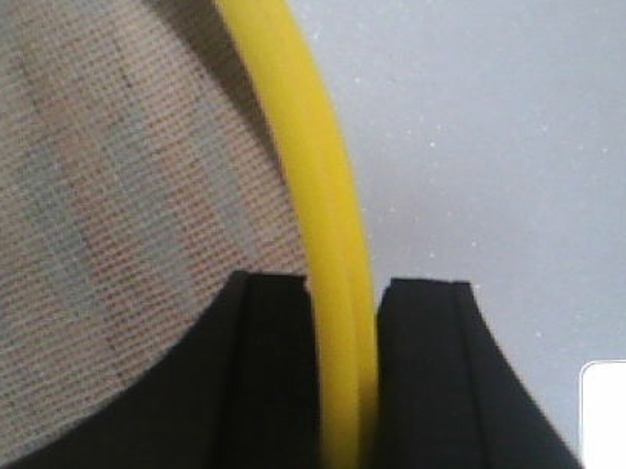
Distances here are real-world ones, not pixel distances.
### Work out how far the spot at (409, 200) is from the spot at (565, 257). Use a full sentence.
The vector from the spot at (409, 200) to the spot at (565, 257) has a length of 3.6 cm.

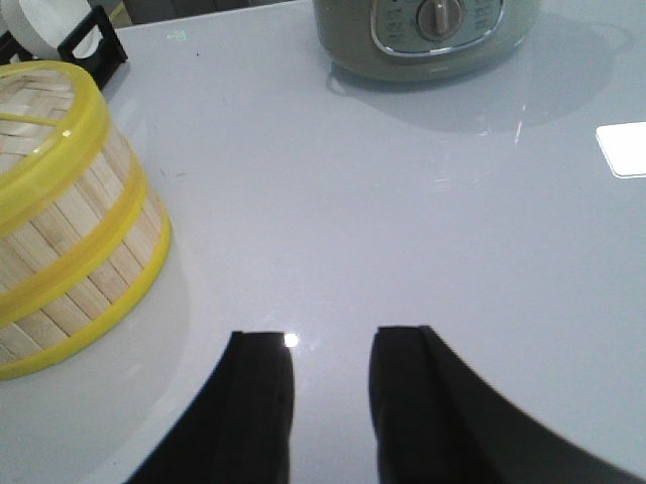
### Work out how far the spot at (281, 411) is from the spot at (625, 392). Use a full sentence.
The vector from the spot at (281, 411) to the spot at (625, 392) has a length of 27.4 cm.

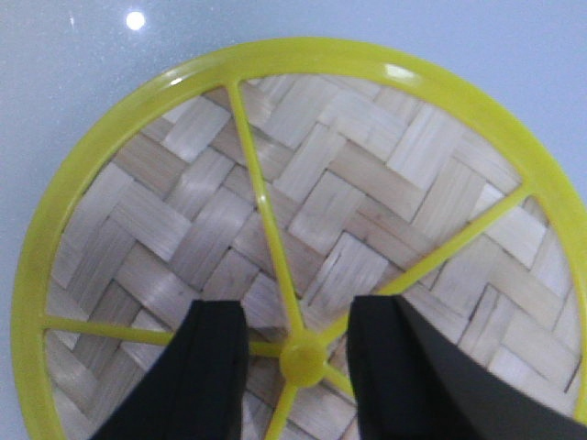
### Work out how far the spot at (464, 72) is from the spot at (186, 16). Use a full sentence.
The vector from the spot at (464, 72) to the spot at (186, 16) has a length of 11.7 cm.

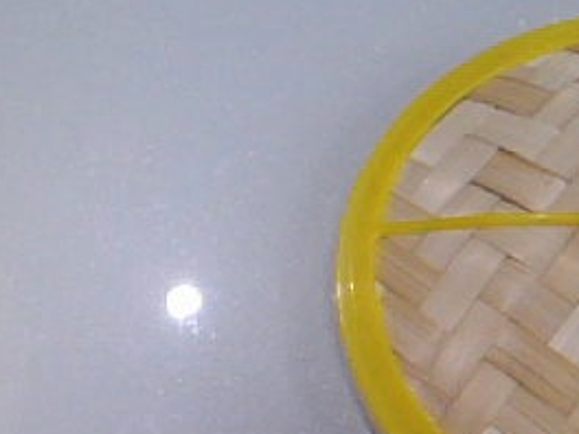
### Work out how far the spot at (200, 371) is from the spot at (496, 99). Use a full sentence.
The vector from the spot at (200, 371) to the spot at (496, 99) has a length of 14.4 cm.

